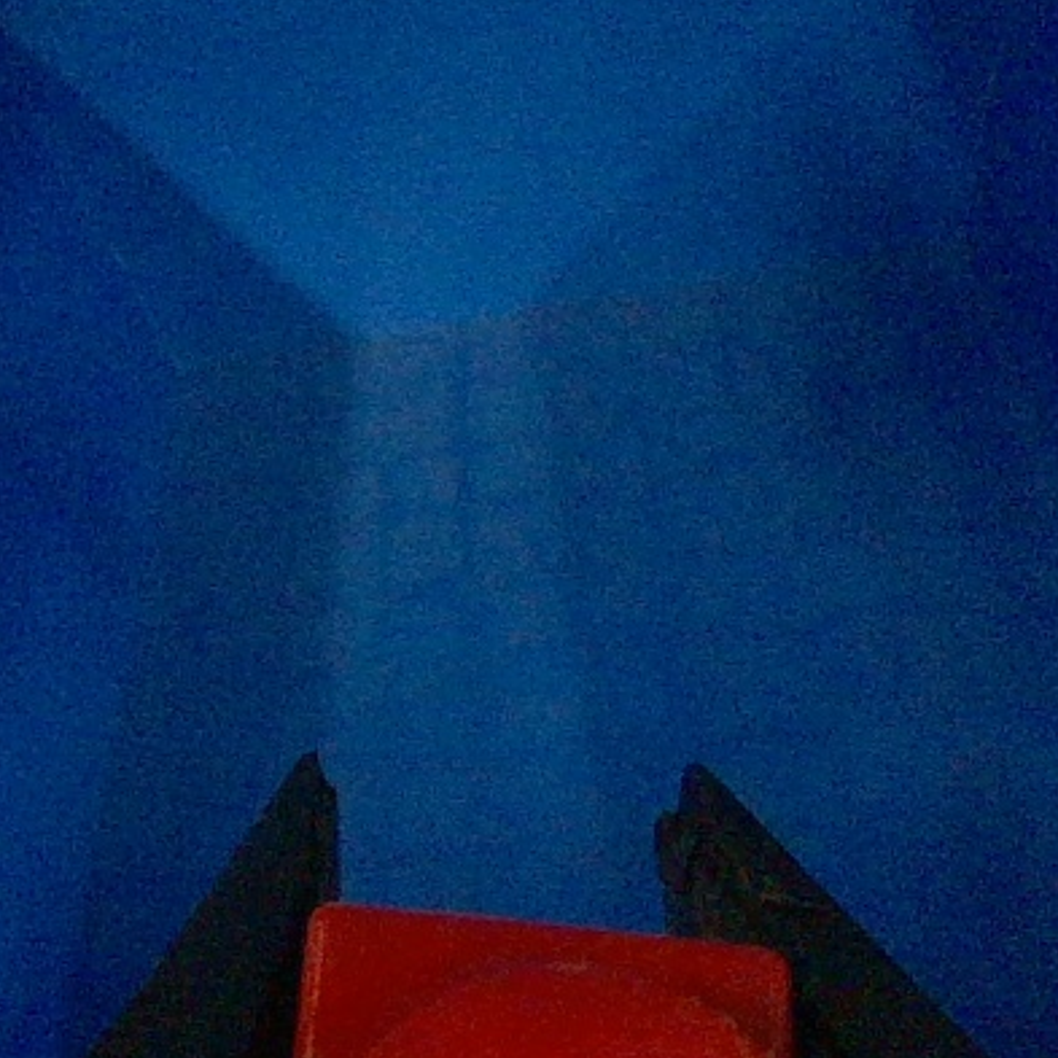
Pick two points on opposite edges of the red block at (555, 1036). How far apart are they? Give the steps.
Physical size: about 3.3 cm
Endpoints: (297, 1036), (792, 1036)
Size in pixels = 792 - 297 = 495 px
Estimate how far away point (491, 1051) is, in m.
0.065
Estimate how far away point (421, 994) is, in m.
0.073
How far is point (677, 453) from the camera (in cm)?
37.3
